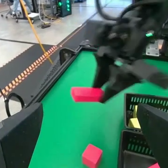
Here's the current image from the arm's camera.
1. The length of the red bar located at (87, 94) is what? No need to be exact.
6 cm
